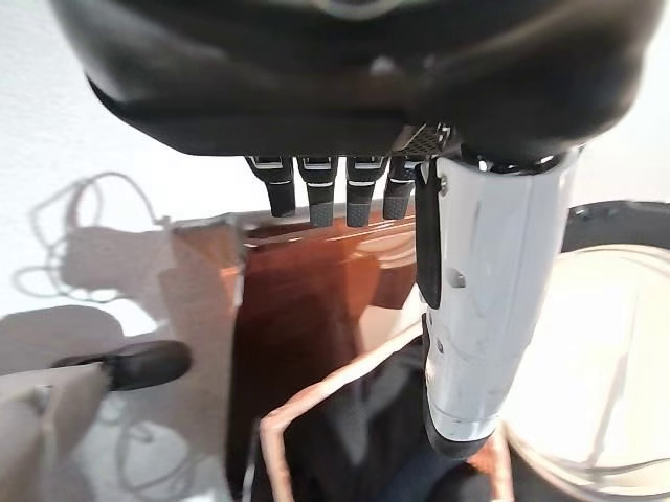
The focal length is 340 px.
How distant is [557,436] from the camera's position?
0.441 meters

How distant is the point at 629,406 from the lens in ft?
1.409

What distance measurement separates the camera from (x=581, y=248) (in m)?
0.431

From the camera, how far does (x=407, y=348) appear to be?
306 millimetres

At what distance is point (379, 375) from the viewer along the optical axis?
0.287 m
